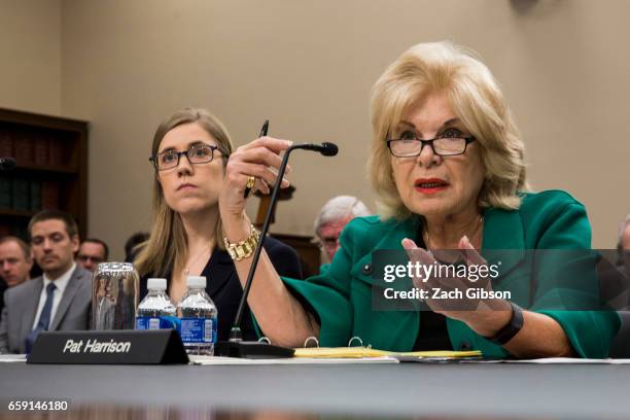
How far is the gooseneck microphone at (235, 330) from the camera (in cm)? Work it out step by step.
Edge pixels: (323, 141), (247, 355)
Actual size across the view ~ 41.6 cm
Size in pixels = sqrt((323 - 247)**2 + (355 - 141)**2) = 227 px
Focal length ~ 930 px
Distance = focal length * actual size / size in pixels = 930 * 41.6 / 227 = 170.4 cm
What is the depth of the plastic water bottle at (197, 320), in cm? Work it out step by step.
Edge pixels: (197, 275), (197, 355)
Actual size across the view ~ 15.8 cm
Size in pixels = 355 - 275 = 80 px
Distance = focal length * actual size / size in pixels = 930 * 15.8 / 80 = 183.7 cm
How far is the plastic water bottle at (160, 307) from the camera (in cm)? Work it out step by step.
Edge pixels: (157, 277), (157, 329)
Actual size across the view ~ 11.6 cm
Size in pixels = 329 - 277 = 52 px
Distance = focal length * actual size / size in pixels = 930 * 11.6 / 52 = 207.5 cm
